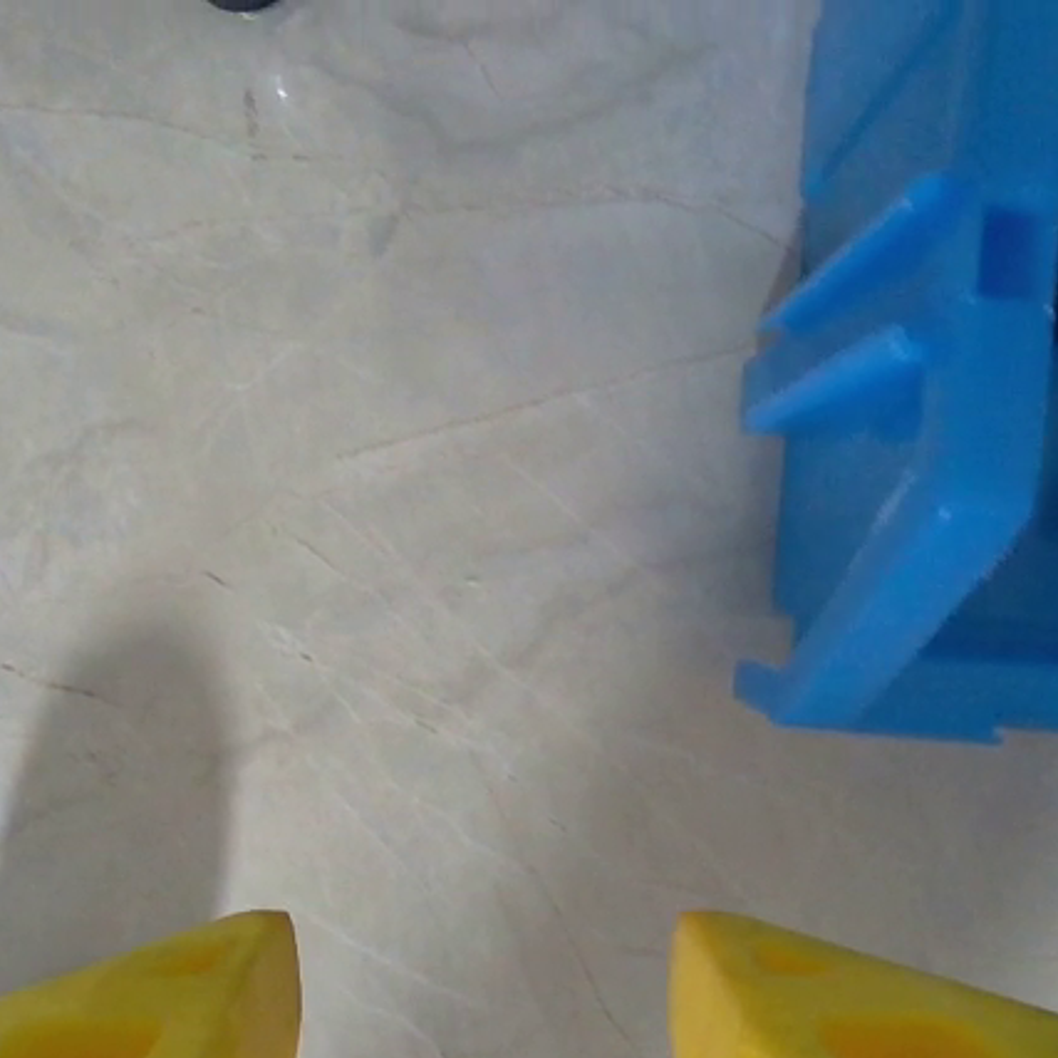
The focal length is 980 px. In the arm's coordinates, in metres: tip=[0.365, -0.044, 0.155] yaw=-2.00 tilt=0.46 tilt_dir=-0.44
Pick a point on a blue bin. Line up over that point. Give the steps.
Blue bin: at (947, 593)
Spot straight below the gripper: (473, 754)
Offset right in the image ≈ 0.062 m
Offset up in the image ≈ 0.035 m
Image right, in the arm's axes = (cos(yaw), sin(yaw)) = (cos(-2.00), sin(-2.00)) = (-0.416, -0.909)
Image up, in the arm's axes = (-sin(yaw), cos(yaw)) = (0.909, -0.416)
Move = offset right · image right + offset up · image up = 0.062 · (-0.416, -0.909) + 0.035 · (0.909, -0.416) = (0.006, -0.071) m
Target = tip + move = (0.365, -0.044) + (0.006, -0.071) = (0.371, -0.115) m
Length of the move = √(0.006² + (-0.071)²) = 0.071 m
Already lined up (within 0.02 m)? 0.071 ≥ 0.02, so no
